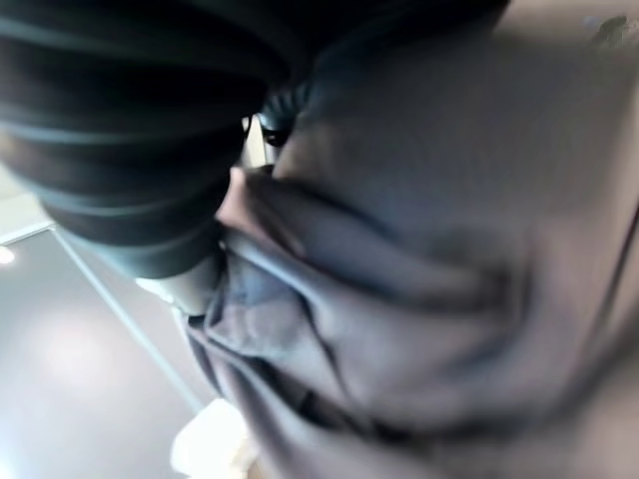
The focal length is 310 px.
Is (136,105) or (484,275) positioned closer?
(136,105)

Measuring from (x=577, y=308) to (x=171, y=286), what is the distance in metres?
0.09

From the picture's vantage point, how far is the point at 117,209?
50mm

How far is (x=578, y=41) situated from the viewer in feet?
0.30

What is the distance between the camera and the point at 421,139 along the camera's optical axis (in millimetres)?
81

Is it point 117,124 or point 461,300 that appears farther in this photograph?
point 461,300

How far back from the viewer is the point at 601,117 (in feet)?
0.25

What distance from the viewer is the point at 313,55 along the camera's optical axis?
6.0 cm

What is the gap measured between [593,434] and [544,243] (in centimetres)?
4.0

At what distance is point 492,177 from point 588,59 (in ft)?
0.21

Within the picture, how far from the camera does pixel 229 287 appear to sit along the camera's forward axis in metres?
0.08

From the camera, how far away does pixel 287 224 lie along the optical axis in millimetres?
77

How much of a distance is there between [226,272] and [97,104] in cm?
4.9

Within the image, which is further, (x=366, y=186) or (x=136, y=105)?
(x=366, y=186)

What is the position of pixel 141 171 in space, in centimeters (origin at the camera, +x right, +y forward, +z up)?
(-2.4, 4.6, 1.2)

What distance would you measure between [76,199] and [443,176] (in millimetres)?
68

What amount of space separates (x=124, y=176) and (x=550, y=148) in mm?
84

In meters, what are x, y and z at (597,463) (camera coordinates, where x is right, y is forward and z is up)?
(0.071, 0.075, -0.051)

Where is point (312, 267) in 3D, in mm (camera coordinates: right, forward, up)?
(2, 74, -3)

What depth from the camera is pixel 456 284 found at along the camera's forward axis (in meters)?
0.07

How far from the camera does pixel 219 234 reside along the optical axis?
7.4 centimetres
